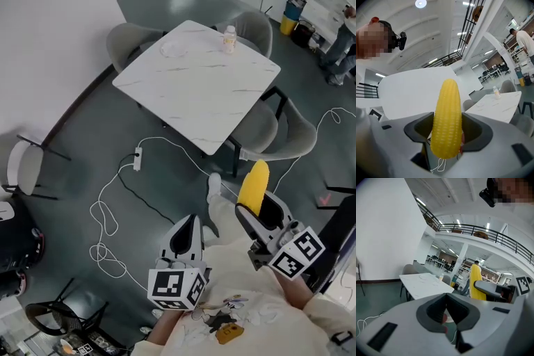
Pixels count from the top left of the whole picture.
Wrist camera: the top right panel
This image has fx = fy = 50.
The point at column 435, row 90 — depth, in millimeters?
1709 mm.
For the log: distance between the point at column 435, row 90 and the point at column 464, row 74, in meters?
4.022 m.
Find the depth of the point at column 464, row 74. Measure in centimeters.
474.1 cm.
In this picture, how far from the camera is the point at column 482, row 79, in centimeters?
519.9 cm.
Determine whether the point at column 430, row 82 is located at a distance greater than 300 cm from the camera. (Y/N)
N.
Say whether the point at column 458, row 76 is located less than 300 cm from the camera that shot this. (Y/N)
N.
